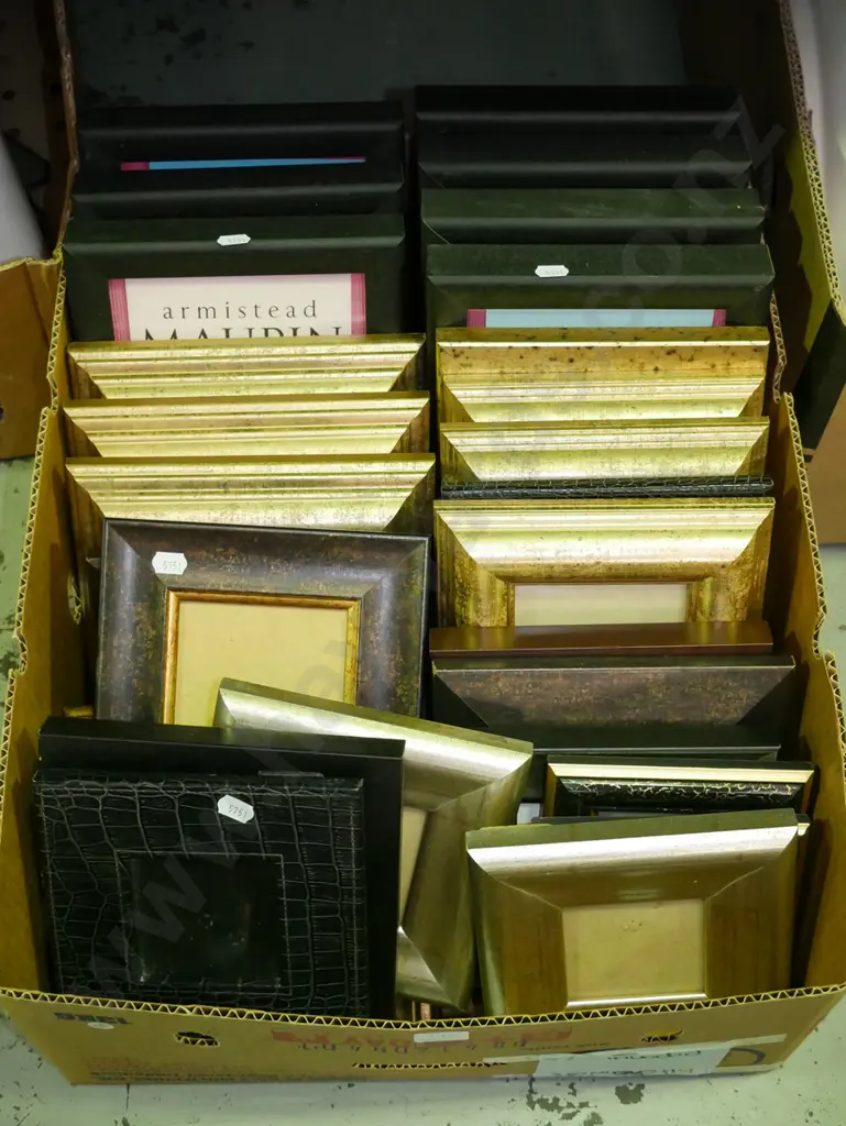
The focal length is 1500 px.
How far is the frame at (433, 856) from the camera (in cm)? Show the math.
Opposite edges: (214, 718), (522, 795)
Real size ~ 16.8 cm
Size in pixels = sqrt((522 - 214)**2 + (795 - 718)**2) = 317 px
Distance from the camera = focal length * real size / size in pixels = 1500 * 16.8 / 317 = 79.5 cm
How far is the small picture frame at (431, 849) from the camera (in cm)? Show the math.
Opposite edges: (215, 709), (527, 777)
Real size ~ 16.9 cm
Size in pixels = sqrt((527 - 215)**2 + (777 - 709)**2) = 319 px
Distance from the camera = focal length * real size / size in pixels = 1500 * 16.9 / 319 = 79.5 cm
